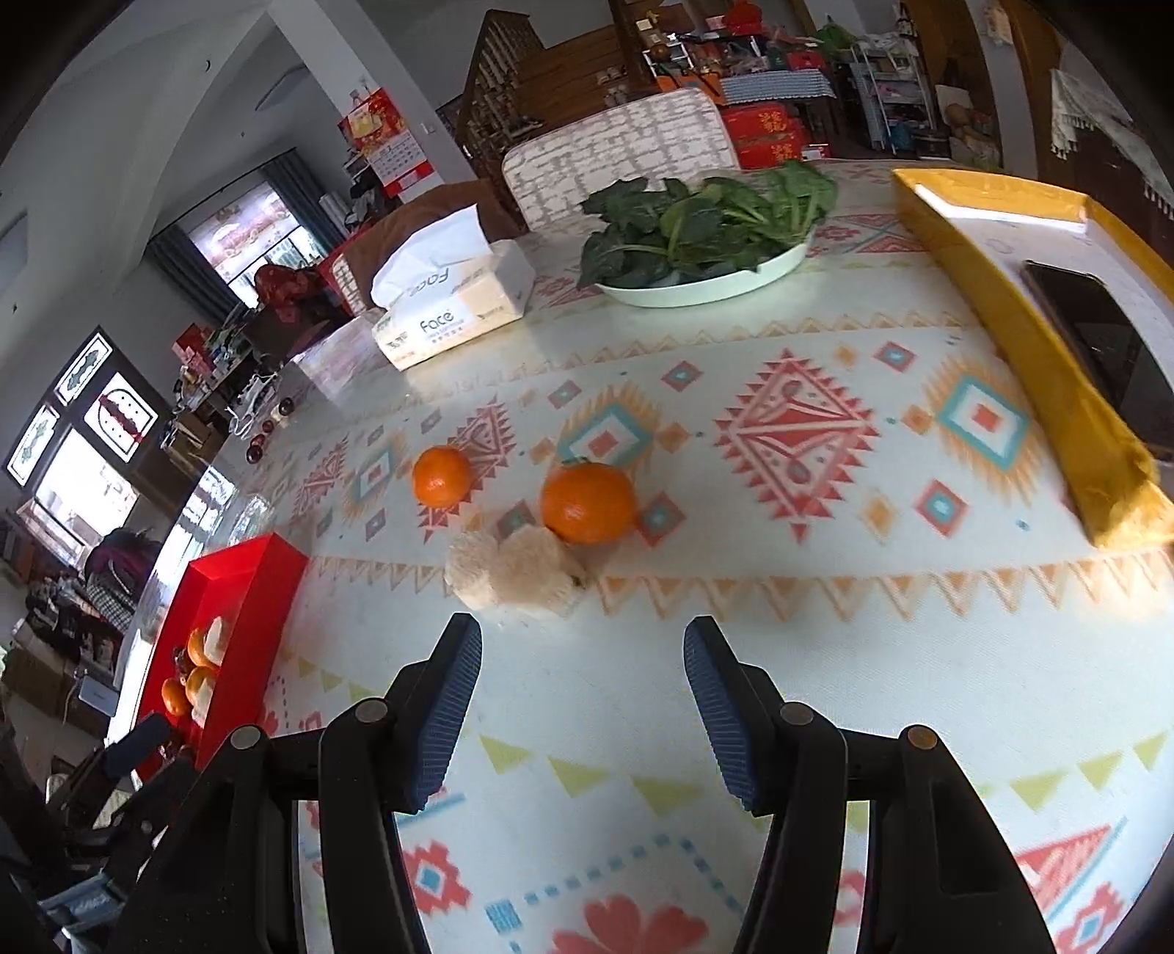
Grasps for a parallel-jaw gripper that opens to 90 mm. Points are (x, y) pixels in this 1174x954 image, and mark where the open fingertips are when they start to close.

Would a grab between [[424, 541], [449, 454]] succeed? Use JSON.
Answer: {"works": true}

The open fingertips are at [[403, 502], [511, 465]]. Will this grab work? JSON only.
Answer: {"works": true}

